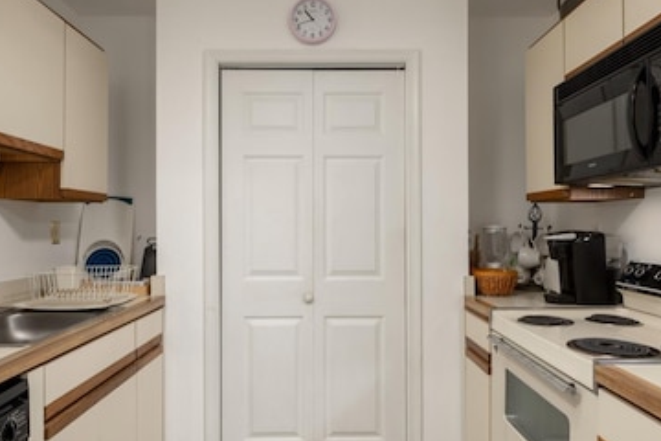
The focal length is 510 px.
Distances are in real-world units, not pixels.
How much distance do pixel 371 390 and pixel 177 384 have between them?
0.97 meters

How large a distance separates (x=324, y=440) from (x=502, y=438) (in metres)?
0.97

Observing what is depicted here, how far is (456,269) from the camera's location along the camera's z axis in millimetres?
2548

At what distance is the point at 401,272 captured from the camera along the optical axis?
104 inches

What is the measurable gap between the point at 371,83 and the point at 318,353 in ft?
4.63

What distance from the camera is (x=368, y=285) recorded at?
8.64 ft

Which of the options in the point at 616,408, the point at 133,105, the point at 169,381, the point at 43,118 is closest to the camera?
the point at 616,408

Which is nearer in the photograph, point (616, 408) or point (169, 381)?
point (616, 408)

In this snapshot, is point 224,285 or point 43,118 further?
point 224,285

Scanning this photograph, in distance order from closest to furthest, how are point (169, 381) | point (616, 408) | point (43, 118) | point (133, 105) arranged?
point (616, 408) → point (43, 118) → point (169, 381) → point (133, 105)

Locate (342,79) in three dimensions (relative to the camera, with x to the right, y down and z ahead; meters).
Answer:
(0.06, -0.72, 2.63)

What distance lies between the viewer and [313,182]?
103 inches

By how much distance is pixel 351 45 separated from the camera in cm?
255

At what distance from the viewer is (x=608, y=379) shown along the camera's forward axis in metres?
1.24

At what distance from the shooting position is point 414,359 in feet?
8.37

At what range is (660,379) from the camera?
1133 millimetres

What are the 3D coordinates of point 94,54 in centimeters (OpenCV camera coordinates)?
(-111, -78, 242)

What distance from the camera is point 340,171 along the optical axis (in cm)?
262

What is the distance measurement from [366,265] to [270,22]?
130 centimetres

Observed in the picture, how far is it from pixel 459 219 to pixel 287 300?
962 millimetres

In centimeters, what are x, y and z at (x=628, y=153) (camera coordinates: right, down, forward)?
(91, -20, 157)

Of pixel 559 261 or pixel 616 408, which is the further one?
pixel 559 261

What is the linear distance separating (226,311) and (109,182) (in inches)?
42.8
